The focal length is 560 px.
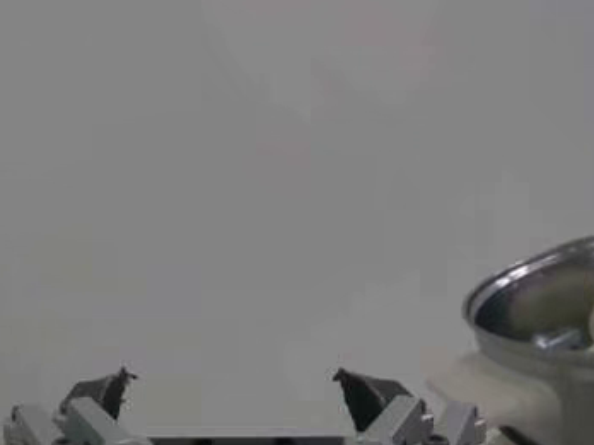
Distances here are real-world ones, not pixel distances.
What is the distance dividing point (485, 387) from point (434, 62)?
42.4cm

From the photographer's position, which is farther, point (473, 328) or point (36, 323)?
point (36, 323)

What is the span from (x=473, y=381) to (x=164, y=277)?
377mm

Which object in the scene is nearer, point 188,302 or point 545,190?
point 188,302

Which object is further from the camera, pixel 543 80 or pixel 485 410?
pixel 543 80

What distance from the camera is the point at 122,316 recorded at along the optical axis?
0.629 m

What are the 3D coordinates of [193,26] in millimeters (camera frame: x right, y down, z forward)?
(-114, -214, 615)

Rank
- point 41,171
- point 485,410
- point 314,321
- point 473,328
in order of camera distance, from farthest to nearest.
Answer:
point 314,321 > point 41,171 > point 473,328 > point 485,410

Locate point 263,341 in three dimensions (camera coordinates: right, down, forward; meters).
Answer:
(-0.041, 0.142, 0.664)

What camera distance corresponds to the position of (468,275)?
702 mm

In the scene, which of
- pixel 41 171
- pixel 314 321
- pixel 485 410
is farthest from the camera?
pixel 314 321

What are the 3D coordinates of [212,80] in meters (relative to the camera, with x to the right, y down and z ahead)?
(-0.095, -0.156, 0.624)

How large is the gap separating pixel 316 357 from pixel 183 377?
161 mm

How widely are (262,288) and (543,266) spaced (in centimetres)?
29.6

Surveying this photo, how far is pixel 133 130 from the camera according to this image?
61.2 centimetres

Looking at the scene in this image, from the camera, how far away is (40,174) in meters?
0.598

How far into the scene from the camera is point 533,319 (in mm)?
471

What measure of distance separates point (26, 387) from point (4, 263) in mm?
153

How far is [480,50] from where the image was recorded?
0.680 m

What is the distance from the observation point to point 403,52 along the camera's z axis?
0.663 metres

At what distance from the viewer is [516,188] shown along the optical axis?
0.704 meters

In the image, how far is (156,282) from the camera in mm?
633

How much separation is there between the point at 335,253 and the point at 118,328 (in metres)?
0.268
